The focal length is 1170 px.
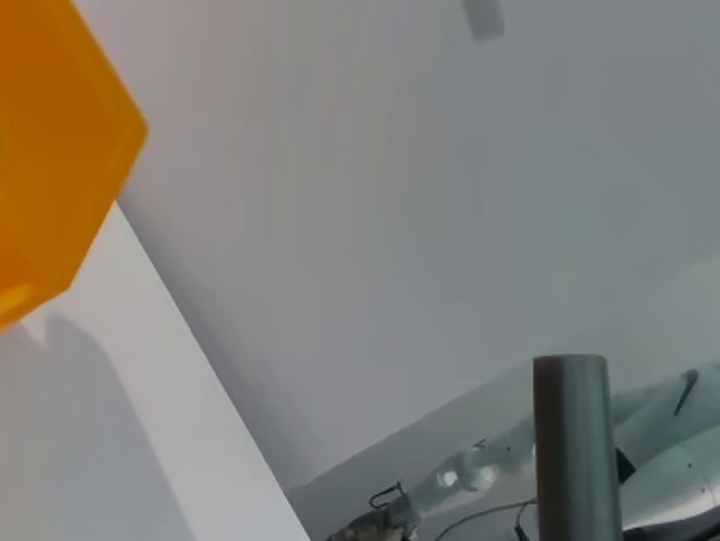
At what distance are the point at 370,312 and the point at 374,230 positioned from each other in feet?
0.181

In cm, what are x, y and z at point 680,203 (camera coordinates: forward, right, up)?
(74.5, 20.0, 4.3)

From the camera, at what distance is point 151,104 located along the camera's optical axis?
76.8 centimetres

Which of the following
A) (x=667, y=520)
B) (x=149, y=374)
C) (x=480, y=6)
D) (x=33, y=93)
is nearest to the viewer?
(x=33, y=93)

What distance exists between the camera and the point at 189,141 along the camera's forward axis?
0.769 metres

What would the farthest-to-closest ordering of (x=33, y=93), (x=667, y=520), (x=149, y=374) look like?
1. (x=667, y=520)
2. (x=149, y=374)
3. (x=33, y=93)

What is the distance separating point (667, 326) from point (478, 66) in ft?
6.044

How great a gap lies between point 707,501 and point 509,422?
2.322 feet

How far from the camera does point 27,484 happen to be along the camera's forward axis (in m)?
0.466

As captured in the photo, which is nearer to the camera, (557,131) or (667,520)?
(557,131)

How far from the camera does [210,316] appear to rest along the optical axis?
784 millimetres

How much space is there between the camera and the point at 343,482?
8.174 feet

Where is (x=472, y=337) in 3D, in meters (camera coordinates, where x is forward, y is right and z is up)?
(0.770, 0.073, -0.044)

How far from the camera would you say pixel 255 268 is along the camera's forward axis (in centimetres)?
77.6

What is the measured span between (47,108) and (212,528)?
275 mm

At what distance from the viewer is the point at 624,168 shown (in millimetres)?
745

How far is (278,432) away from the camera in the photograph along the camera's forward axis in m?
0.791

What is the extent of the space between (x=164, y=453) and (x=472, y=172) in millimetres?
276

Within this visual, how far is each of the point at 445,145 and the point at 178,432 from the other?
0.835 ft

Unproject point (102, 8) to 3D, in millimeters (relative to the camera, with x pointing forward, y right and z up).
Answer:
(762, -170, 173)

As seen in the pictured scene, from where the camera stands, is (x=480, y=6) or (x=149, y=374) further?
(x=480, y=6)

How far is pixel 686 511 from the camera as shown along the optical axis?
178.5 cm
